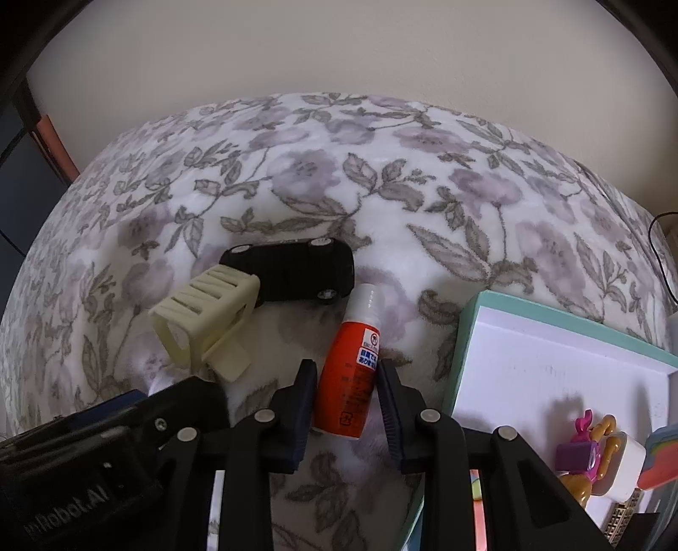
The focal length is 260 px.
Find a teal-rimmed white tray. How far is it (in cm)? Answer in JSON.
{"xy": [526, 352], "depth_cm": 12.1}
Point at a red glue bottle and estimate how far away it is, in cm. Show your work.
Position in the image: (354, 365)
Endpoints: (327, 354), (377, 365)
Apparent span = sqrt((377 - 327)^2 + (365 - 354)^2) = 51 px
Physical span: about 2.3 cm
Distance = focal length * physical span / apparent span = 260 * 2.3 / 51 = 11.7 cm
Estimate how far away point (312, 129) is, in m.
0.23
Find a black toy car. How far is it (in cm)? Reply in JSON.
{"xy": [297, 274], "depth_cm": 12.8}
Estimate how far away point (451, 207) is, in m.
0.17
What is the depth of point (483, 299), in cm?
11.2
